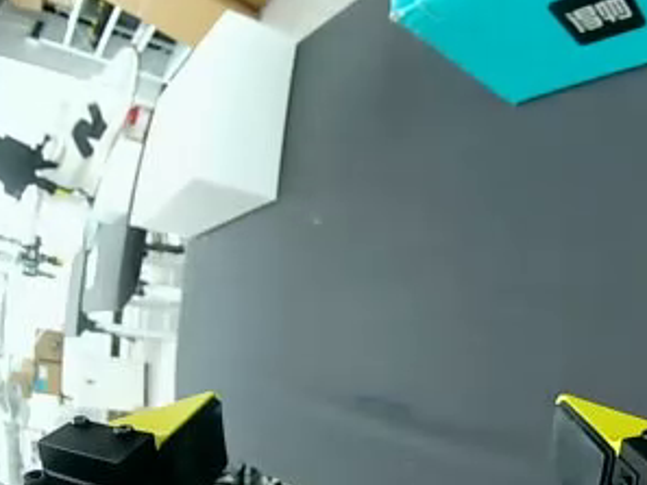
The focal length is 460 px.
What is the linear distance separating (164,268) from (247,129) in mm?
1738

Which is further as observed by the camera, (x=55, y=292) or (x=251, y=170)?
(x=55, y=292)

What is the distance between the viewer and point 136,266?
172.7 centimetres

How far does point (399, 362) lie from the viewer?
43.6 cm

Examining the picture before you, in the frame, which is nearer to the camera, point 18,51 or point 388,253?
point 388,253

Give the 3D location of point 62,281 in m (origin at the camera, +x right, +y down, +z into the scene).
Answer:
(-2.578, 0.374, 3.994)

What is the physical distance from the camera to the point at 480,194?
0.396 metres

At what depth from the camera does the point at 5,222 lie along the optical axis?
11.575 ft

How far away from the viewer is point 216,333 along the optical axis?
2.602ft

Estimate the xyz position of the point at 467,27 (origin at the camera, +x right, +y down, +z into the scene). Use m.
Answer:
(0.097, -0.152, 0.287)

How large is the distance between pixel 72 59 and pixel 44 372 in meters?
3.229

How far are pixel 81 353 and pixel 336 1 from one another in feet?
10.771

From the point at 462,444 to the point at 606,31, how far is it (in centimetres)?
35.2

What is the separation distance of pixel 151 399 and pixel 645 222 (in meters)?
3.959

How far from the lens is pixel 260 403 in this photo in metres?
0.637

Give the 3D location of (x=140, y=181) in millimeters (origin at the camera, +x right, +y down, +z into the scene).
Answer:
(-409, -133, 963)

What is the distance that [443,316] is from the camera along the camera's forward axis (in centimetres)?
40.5

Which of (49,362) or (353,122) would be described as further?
(49,362)

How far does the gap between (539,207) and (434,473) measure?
0.834ft

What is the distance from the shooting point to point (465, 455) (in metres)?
0.354

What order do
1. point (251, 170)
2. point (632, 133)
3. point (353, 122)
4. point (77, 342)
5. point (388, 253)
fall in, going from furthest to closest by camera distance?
point (77, 342)
point (251, 170)
point (353, 122)
point (388, 253)
point (632, 133)

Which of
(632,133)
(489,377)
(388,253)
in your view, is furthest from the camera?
(388,253)

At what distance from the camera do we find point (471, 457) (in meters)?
0.348
